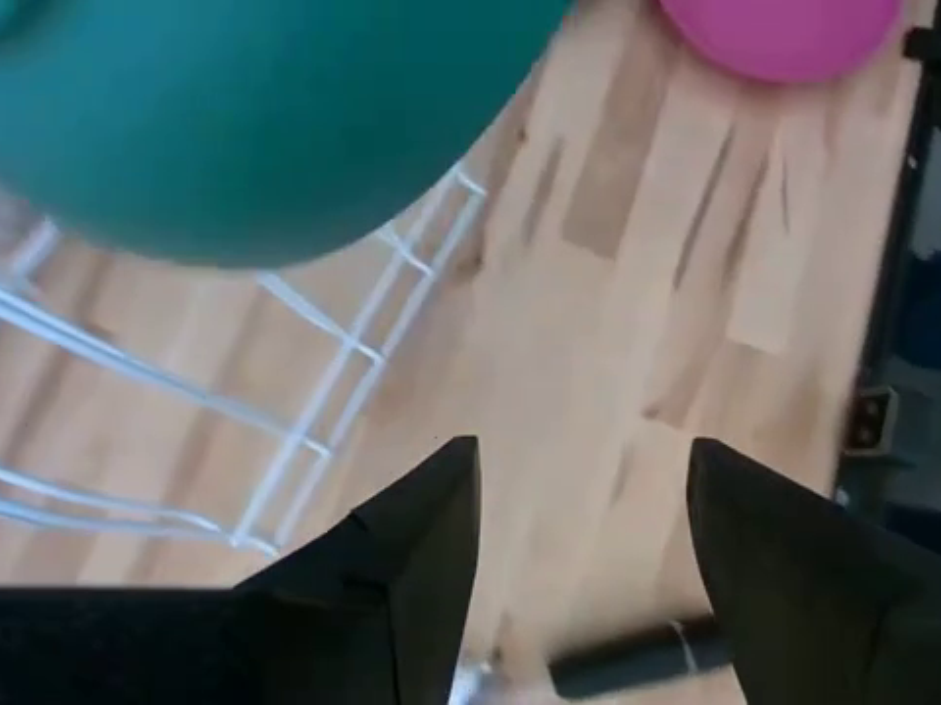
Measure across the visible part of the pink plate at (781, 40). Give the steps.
Physical size ~ 14.8 cm
Edge pixels: (689, 41), (883, 41)
Apparent size = 883 - 689 = 194 px
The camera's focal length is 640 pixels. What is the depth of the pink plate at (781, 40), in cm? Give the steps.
Depth = focal length * physical size / apparent size = 640 * 14.8 / 194 = 48.8 cm
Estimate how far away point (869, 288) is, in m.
0.461
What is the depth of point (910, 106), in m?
0.492
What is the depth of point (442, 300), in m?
0.450
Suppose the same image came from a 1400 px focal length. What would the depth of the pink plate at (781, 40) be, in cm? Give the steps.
Depth = focal length * physical size / apparent size = 1400 * 14.8 / 194 = 106.8 cm
